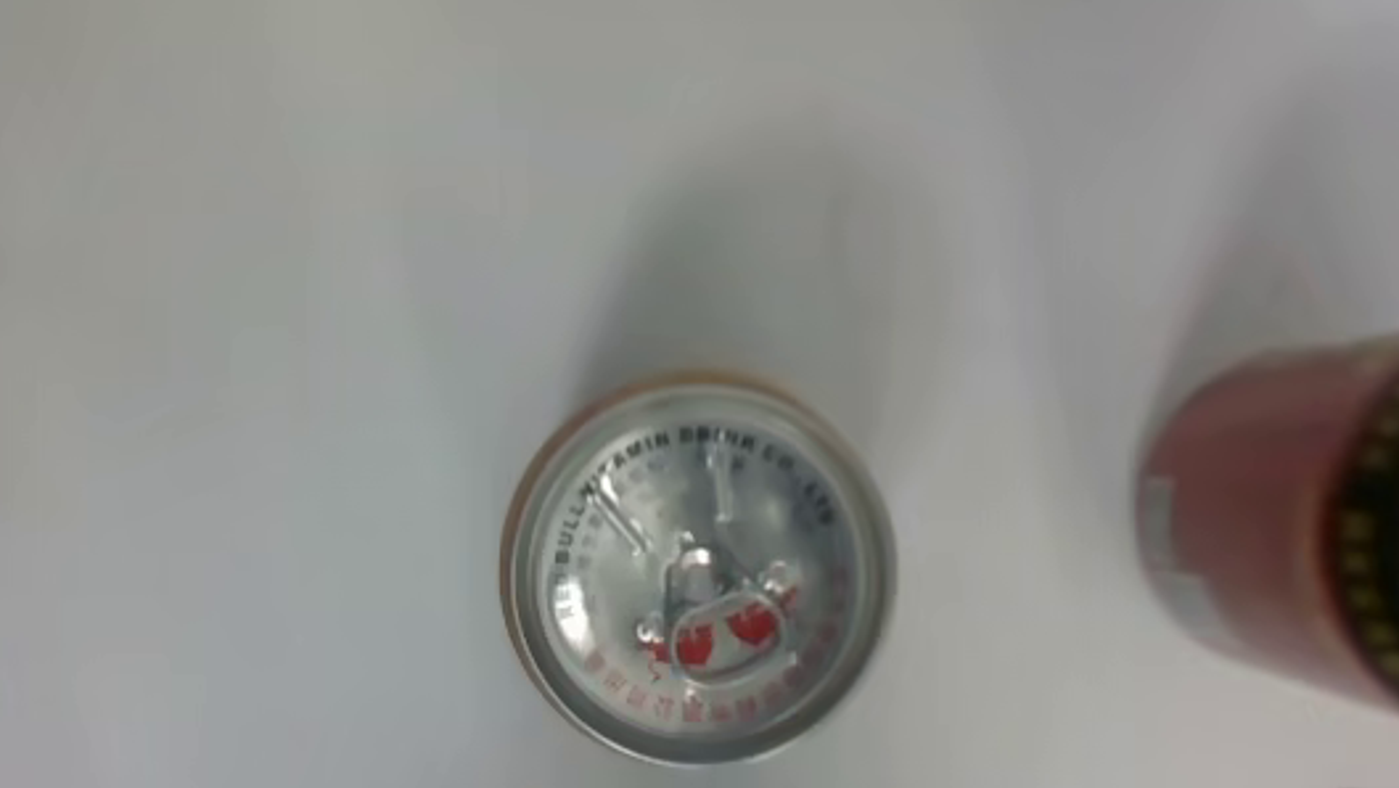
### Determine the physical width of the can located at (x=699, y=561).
2.3 in

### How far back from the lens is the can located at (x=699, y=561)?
9.5 in

